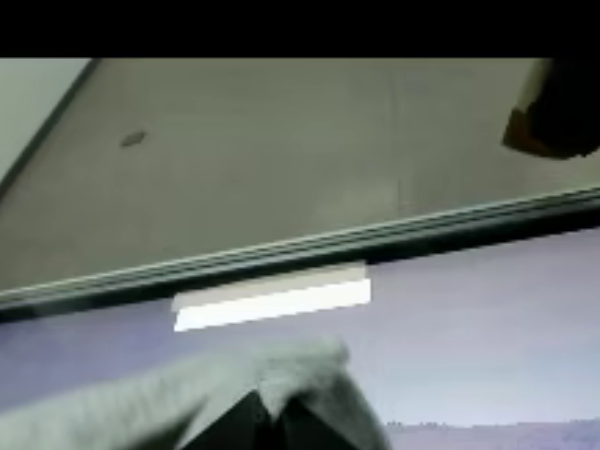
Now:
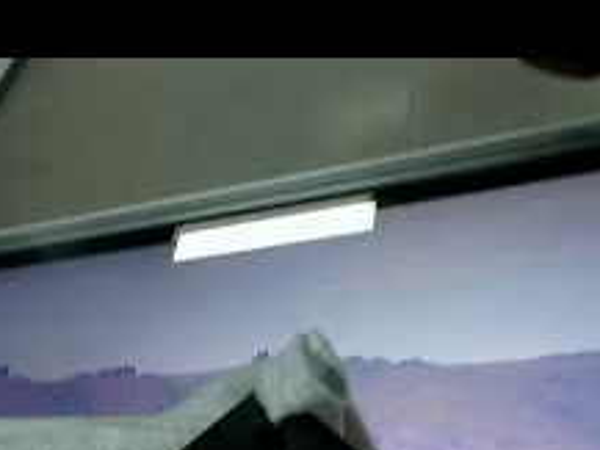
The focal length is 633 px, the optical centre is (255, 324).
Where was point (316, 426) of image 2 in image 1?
on the gripper
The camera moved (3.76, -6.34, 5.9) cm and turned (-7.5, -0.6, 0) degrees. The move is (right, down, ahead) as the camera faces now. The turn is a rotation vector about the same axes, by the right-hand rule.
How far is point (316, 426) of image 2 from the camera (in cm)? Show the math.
Match in image 1: it moves with the camera, so can't triangulate
Depth ≈ 13.9 cm
